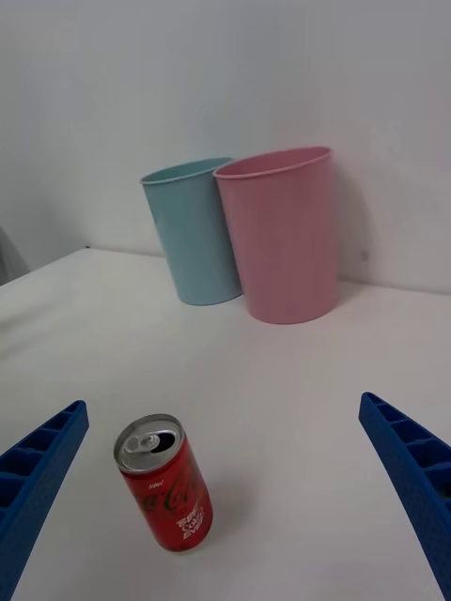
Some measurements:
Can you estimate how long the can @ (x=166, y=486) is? 0.111 metres
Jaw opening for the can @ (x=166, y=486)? 0.052 metres
